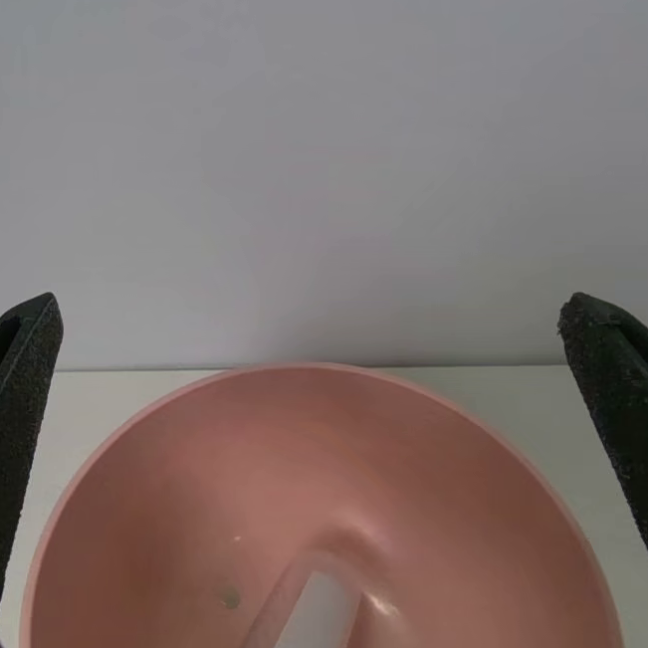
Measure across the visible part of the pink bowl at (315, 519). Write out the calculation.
Actual size: about 14.5 cm
Edges: (50, 520), (573, 520)
Size in the image = 573 - 50 = 523 px
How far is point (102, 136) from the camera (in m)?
0.22
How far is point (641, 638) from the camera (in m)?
0.23
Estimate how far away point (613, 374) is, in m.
0.10
